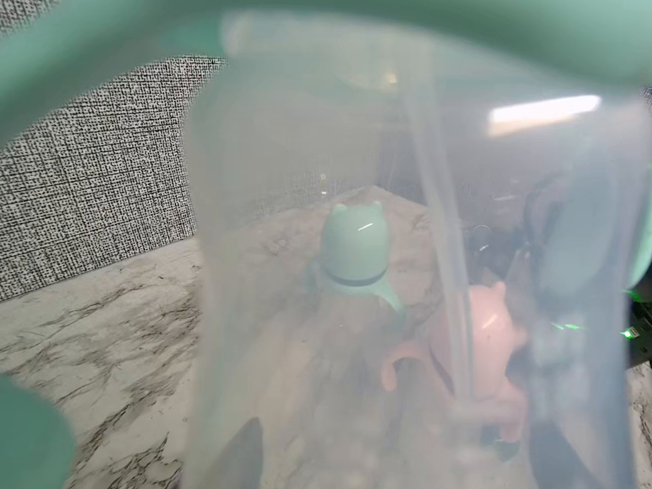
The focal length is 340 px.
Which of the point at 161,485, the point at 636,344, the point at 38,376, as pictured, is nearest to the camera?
the point at 636,344

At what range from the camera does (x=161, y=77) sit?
1.703ft

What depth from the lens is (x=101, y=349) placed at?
1.307 ft

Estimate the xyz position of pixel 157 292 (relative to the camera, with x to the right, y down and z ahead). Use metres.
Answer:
(-0.201, 0.055, 0.469)

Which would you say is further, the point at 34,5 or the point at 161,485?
the point at 34,5

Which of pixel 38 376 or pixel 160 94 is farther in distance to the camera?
pixel 160 94

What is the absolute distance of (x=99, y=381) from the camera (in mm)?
371

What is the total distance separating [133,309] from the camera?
0.445m

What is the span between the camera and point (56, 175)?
1.605ft

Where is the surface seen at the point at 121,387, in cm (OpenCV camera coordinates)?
(-18.6, 12.6, 36.6)

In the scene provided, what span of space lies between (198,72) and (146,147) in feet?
0.420

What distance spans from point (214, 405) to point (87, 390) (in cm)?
14.2

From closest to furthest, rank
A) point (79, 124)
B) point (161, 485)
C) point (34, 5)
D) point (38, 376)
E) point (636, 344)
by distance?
point (636, 344) < point (161, 485) < point (38, 376) < point (34, 5) < point (79, 124)

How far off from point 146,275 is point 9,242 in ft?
0.481

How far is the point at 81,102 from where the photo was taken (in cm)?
47.8

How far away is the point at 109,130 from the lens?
0.506 m

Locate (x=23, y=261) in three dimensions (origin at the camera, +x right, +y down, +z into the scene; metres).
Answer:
(-0.357, 0.018, 0.494)

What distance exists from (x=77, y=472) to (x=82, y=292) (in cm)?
21.1

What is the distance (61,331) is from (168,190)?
0.753ft

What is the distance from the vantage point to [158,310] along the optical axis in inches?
17.47

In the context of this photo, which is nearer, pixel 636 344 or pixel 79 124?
pixel 636 344

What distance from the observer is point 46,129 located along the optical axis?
1.545 feet

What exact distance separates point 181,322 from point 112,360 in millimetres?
67
